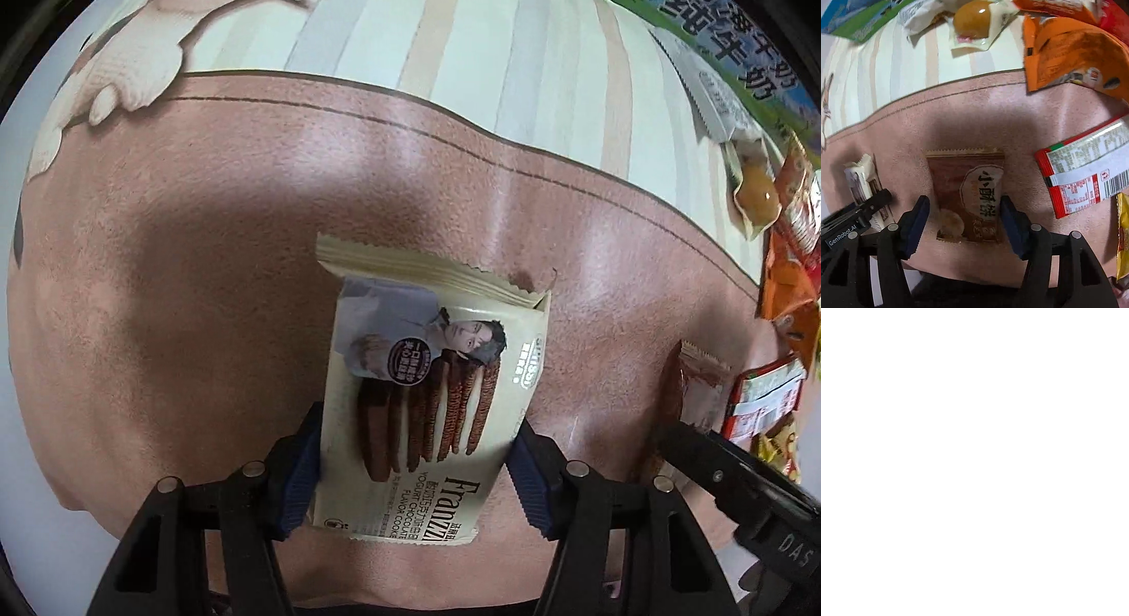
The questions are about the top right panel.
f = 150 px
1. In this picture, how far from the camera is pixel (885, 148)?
14.0 centimeters or so.
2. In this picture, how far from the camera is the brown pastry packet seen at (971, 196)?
11.0 centimeters or so.
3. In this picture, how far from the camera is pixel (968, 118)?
11.3 centimeters or so.
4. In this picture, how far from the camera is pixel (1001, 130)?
10.8 centimeters or so.
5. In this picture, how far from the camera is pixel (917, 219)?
7.5 centimeters or so.
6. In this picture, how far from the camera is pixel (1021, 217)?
7.9 centimeters or so.
